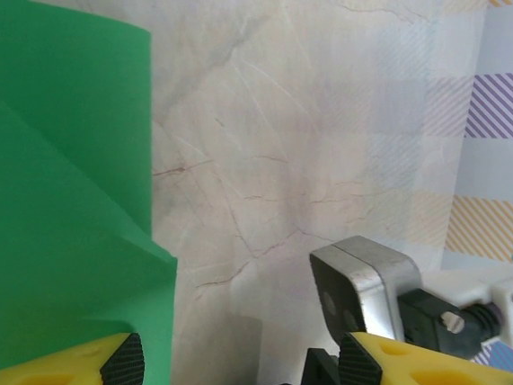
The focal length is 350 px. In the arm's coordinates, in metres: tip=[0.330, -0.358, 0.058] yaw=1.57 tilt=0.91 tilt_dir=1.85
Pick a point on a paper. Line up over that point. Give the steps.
Paper: pixel (45, 226)
Where the gripper would land: (156, 310)
Error right in the picture ≈ -0.031 m
Error up in the picture ≈ 0.034 m
Picture right, in the arm's axes = (cos(yaw), sin(yaw)) = (cos(1.57), sin(1.57)) = (0.001, 1.000)
Picture up, in the arm's axes = (-sin(yaw), cos(yaw)) = (-1.000, 0.001)
Move = error right × picture right + error up × picture up = -0.031 × (0.001, 1.000) + 0.034 × (-1.000, 0.001) = (-0.034, -0.031) m
Target = tip + move = (0.330, -0.358) + (-0.034, -0.031) = (0.296, -0.389) m
Distance to move = √((-0.034)² + (-0.031)²) = 0.046 m
Lined up before moving (within 0.02 m)? 0.046 ≥ 0.02, so no
